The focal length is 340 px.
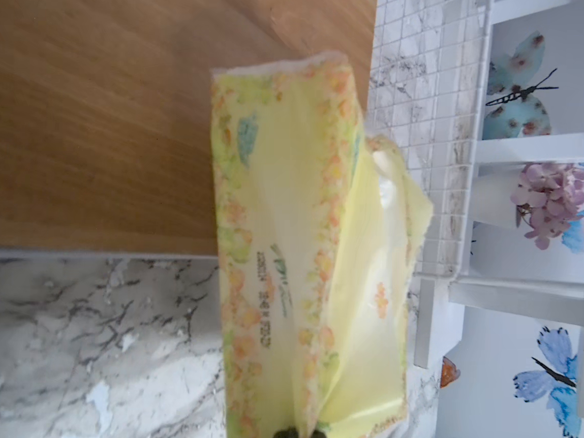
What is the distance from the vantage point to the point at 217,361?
16.1cm

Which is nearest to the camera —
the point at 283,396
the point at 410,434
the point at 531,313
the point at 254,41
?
the point at 283,396

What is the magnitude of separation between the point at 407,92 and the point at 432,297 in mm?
206

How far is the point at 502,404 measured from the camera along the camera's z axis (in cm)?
48.3

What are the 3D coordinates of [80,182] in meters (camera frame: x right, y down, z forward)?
(-0.063, -0.010, 0.103)

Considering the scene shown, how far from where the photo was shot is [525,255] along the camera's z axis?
18.89 inches

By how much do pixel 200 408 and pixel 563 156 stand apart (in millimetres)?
402

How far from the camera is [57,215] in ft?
0.33

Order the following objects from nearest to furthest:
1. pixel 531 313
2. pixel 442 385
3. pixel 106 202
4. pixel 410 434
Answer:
pixel 106 202 < pixel 531 313 < pixel 410 434 < pixel 442 385

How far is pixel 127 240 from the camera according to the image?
0.377 ft

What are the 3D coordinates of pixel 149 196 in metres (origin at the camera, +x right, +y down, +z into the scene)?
(-0.049, -0.006, 0.120)

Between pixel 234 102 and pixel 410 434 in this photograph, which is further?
pixel 410 434

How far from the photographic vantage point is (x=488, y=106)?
1.736 feet

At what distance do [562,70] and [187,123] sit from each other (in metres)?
0.55

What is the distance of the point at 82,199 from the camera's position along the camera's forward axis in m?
0.10

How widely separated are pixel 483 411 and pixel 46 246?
603mm

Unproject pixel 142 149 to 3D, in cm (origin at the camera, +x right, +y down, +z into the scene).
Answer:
(-5.0, -2.1, 11.8)

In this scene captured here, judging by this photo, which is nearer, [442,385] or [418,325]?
[418,325]

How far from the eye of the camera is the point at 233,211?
4.07 inches

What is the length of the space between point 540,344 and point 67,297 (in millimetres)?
567

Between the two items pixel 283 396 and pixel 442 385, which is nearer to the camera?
pixel 283 396

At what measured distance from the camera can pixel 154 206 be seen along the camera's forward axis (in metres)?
0.12

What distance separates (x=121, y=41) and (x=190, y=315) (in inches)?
3.87
